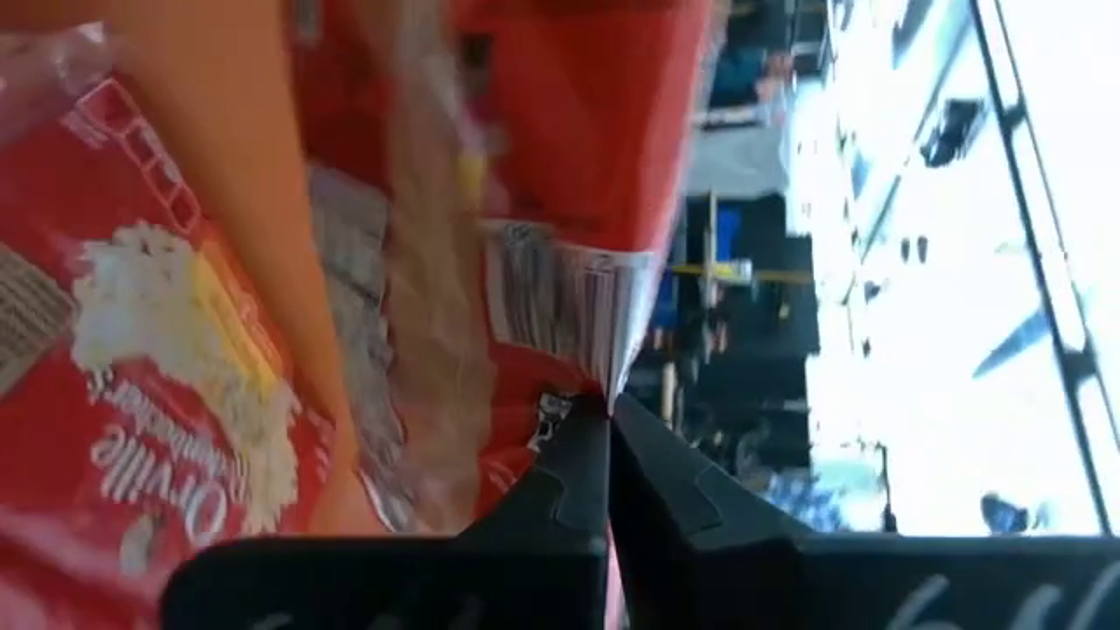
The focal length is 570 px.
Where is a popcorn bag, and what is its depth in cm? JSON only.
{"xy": [496, 111], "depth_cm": 8.8}
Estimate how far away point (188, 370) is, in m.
0.178
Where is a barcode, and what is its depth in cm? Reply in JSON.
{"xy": [566, 291], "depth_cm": 9.7}
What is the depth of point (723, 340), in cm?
305.5
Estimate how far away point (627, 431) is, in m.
0.087
